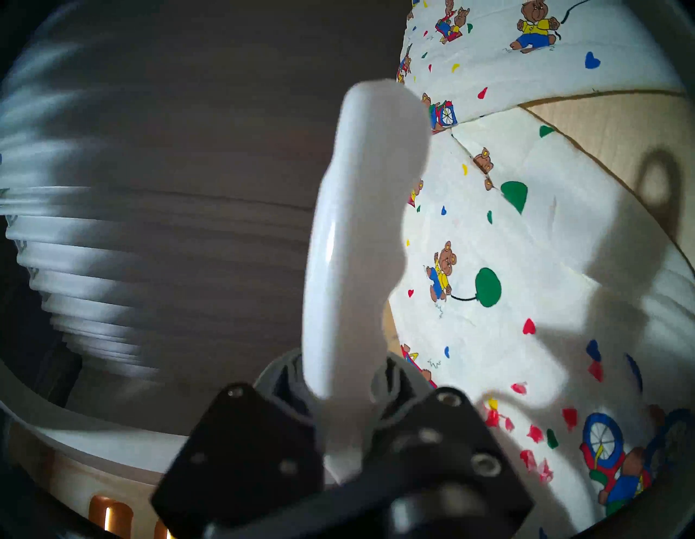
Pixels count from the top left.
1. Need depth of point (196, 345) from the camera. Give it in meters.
Roughly 1.641 m.
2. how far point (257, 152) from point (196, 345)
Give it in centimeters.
About 130.9 cm apart.
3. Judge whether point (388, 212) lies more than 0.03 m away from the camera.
Yes.
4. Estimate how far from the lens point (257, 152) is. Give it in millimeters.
It's 1003 mm away.
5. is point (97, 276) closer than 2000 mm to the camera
Yes.
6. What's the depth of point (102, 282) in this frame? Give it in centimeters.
It's 131.5 cm away.
